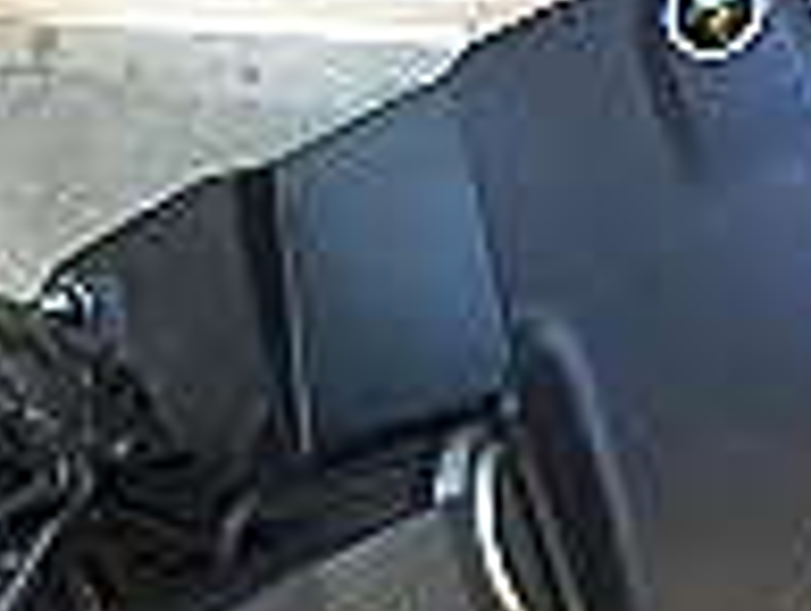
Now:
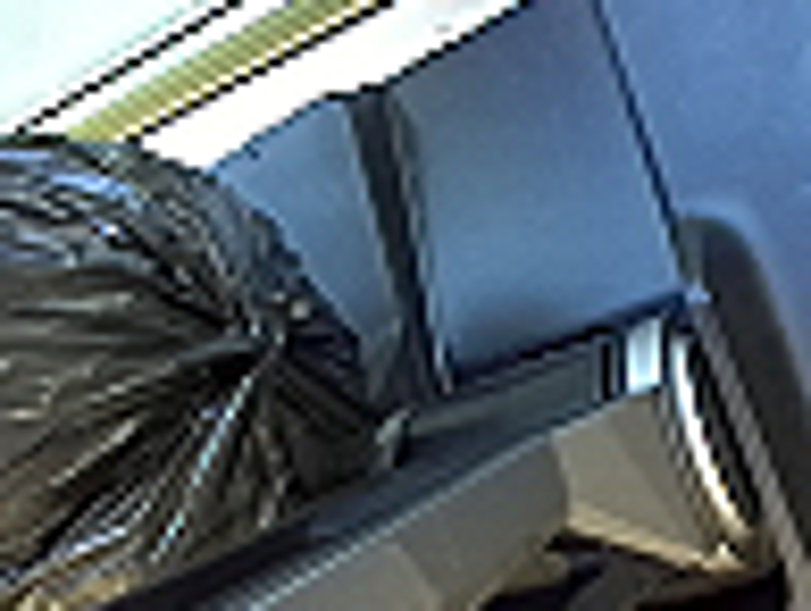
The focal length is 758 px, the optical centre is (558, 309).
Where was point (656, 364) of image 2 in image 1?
[462, 474]
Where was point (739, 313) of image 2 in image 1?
[558, 418]
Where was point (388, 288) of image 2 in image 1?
[261, 365]
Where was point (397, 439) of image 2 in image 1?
[243, 524]
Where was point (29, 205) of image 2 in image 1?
out of view
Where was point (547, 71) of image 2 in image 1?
[414, 171]
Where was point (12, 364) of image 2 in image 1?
out of view
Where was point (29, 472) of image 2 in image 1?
out of view
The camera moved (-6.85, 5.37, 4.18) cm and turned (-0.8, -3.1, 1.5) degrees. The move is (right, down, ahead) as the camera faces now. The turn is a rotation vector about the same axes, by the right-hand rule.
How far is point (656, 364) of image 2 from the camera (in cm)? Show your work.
In image 1: (462, 474)
Lens distortion: small
Corrected for the turn = (462, 474) rotated by (0.8, 3.1, -1.5) degrees = (508, 464)
Shift in x = 508 - 656 = -148 px
Pixels from centre = 508 - 558 = -50 px
Depth = (focal length * move right - pixels from centre * move ahead) / shift = (758 * (-6.85) - (-50) * 4.18) / (-148) = (-5192.3 - (-209)) / (-148) = -4983.3 / (-148) = 33.7 cm
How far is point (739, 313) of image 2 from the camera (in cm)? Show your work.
In image 1: (558, 418)
Lens distortion: small
Corrected for the turn = (558, 418) rotated by (0.8, 3.1, -1.5) degrees = (602, 407)
Shift in x = 602 - 739 = -137 px
Pixels from centre = 602 - 558 = 44 px
Depth = (focal length * move right - pixels from centre * move ahead) / shift = (758 * (-6.85) - 44 * 4.18) / (-137) = (-5192.3 - 183.92) / (-137) = -5376.22 / (-137) = 39.2 cm
